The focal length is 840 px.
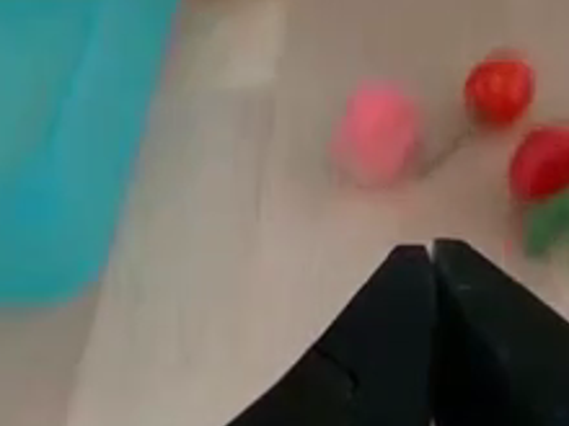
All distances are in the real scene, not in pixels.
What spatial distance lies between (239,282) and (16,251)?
6.5 centimetres

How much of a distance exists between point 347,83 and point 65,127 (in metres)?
0.119

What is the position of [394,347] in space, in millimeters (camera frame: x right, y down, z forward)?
(10, 12, 75)

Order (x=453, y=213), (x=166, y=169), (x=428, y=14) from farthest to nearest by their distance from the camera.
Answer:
(x=428, y=14) > (x=166, y=169) > (x=453, y=213)

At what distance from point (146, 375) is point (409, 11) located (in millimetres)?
182

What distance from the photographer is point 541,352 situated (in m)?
0.073

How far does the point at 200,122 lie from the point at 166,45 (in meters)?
0.048

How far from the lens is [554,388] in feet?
0.219

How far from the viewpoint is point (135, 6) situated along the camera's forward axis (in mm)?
297

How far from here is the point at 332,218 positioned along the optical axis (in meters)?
0.274

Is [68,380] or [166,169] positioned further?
[166,169]

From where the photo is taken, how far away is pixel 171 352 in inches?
9.80

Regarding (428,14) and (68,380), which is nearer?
(68,380)

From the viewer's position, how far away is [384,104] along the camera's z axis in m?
0.269

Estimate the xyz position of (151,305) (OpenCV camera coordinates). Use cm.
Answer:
(-3.9, 2.8, 26.0)

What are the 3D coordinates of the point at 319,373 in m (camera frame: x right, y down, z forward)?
(0.003, 0.013, 0.071)

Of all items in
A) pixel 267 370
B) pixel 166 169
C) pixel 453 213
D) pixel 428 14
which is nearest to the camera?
pixel 267 370

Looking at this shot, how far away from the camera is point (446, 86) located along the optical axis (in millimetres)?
307

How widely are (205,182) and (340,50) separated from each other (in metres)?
0.081

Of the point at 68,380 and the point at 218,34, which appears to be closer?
the point at 68,380

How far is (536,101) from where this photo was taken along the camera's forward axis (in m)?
0.295

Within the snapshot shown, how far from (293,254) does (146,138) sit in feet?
0.256

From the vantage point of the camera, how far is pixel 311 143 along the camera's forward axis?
11.69 inches
